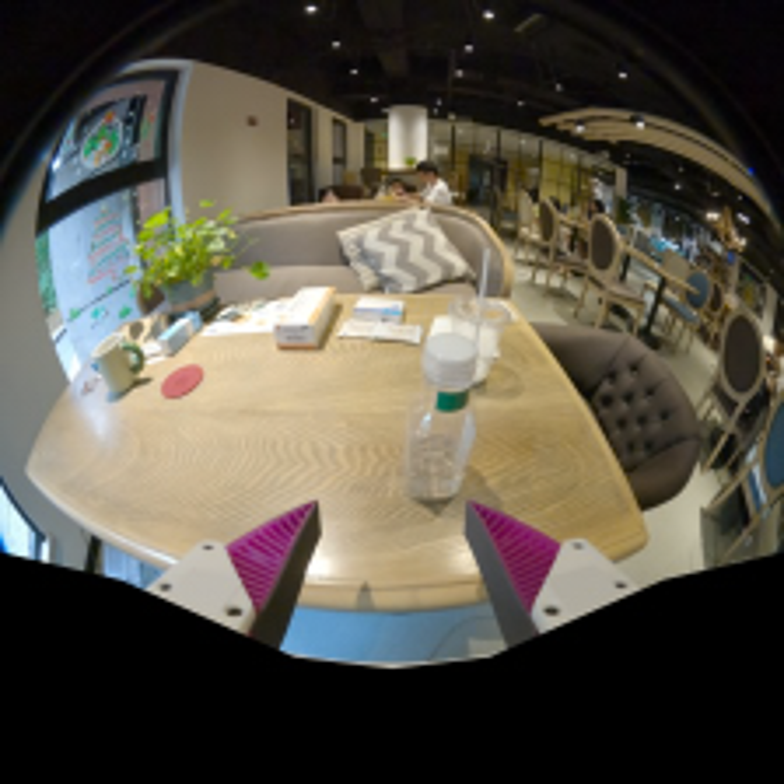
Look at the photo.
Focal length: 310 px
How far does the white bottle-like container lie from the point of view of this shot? 24.1 centimetres
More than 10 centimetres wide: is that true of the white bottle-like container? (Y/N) N
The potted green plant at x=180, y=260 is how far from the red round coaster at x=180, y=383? 28.3 centimetres
